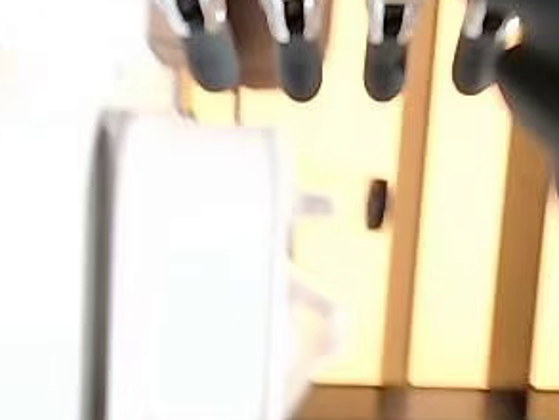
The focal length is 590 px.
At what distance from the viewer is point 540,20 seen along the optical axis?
0.195 feet

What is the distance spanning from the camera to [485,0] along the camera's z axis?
6.4 cm

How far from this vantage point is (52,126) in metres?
0.187

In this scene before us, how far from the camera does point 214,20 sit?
151mm

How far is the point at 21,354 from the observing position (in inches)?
6.68

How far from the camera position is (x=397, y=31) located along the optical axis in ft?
0.529

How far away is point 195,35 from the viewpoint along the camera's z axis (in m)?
0.152

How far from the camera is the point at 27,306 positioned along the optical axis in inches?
6.80

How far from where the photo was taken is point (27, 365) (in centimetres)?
17.4
